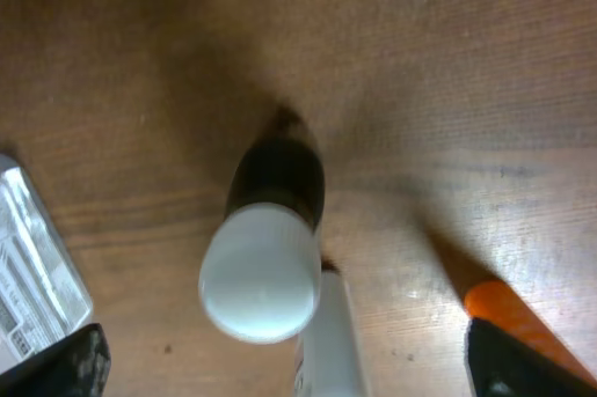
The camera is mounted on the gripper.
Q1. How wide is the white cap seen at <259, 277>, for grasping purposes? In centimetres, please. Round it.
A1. Roughly 3 centimetres.

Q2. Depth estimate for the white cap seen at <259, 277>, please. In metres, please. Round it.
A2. Estimated at 0.09 metres.

